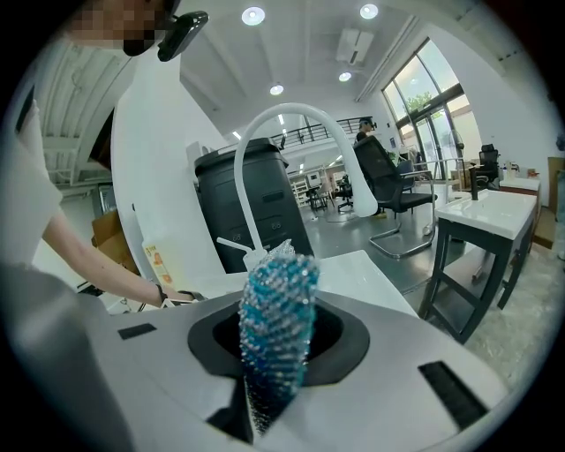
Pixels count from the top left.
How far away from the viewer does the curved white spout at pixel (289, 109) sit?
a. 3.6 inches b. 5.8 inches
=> b. 5.8 inches
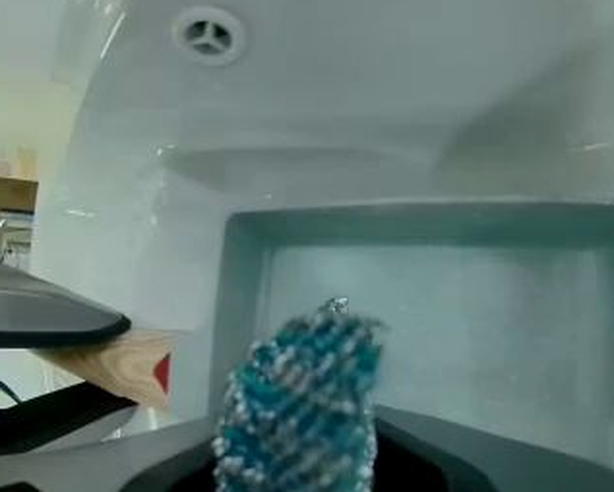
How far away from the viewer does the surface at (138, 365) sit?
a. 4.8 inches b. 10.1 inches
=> a. 4.8 inches
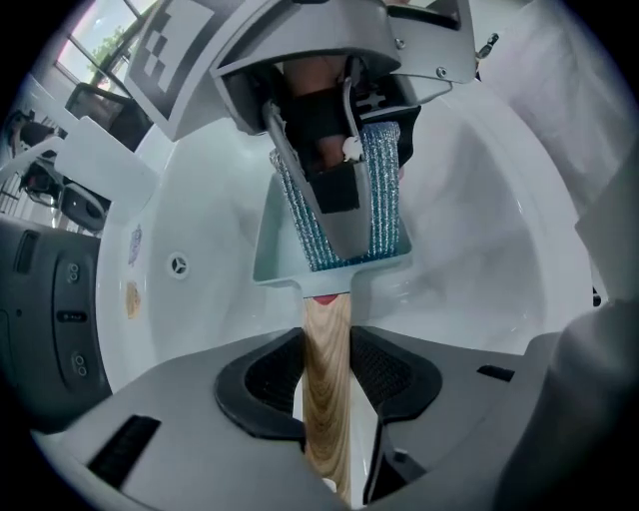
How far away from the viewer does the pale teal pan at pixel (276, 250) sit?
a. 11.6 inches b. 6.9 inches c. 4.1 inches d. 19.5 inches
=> b. 6.9 inches
